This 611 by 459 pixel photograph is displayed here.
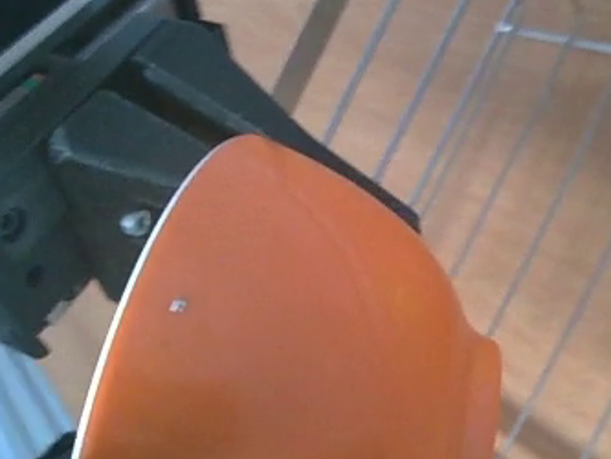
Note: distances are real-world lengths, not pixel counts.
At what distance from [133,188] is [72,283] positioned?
0.140ft

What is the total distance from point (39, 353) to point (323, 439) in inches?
4.75

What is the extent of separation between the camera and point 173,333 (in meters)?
0.097

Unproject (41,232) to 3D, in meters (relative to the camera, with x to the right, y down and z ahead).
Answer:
(-0.061, 0.001, 0.175)

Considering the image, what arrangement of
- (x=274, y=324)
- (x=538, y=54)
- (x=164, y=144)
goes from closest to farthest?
(x=274, y=324), (x=164, y=144), (x=538, y=54)

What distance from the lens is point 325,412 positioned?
10.1 centimetres

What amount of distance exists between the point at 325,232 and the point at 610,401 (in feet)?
0.674

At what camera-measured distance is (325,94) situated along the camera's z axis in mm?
455

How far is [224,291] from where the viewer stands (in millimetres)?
102

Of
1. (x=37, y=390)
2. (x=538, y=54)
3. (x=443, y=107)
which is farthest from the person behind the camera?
(x=37, y=390)

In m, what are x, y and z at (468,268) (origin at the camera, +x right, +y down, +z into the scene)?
(0.078, 0.019, 0.337)

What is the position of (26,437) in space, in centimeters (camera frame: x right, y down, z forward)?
(-22.1, 16.6, 58.9)

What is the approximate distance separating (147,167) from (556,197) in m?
0.209

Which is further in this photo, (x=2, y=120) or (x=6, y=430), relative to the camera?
(x=6, y=430)

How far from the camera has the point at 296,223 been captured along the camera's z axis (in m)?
0.112

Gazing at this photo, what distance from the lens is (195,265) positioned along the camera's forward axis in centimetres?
10.3

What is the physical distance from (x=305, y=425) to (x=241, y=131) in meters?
0.092

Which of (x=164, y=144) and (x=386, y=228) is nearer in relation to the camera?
(x=386, y=228)

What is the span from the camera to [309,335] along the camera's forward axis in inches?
4.07

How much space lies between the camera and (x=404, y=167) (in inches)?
15.24

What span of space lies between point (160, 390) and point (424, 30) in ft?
1.161

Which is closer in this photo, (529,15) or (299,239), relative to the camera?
(299,239)

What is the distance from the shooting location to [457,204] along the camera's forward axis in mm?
354
